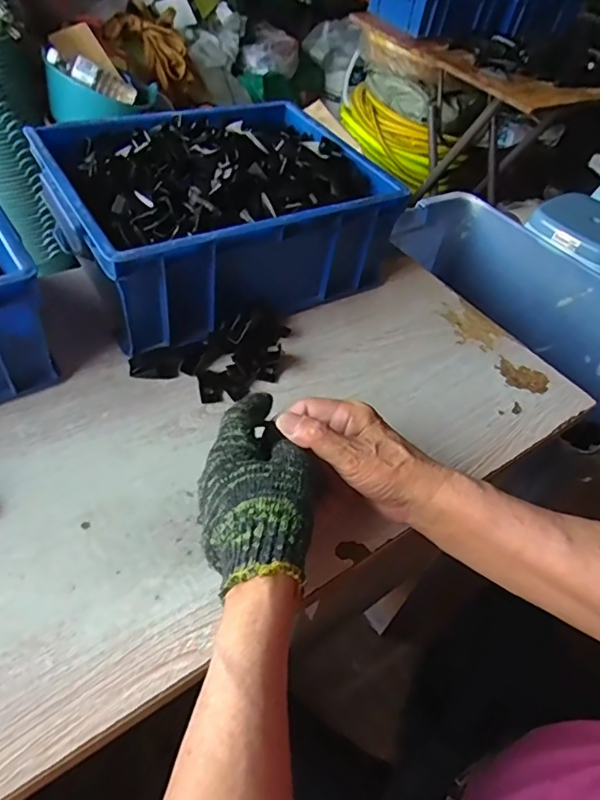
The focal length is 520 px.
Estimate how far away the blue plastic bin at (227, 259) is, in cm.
60.0
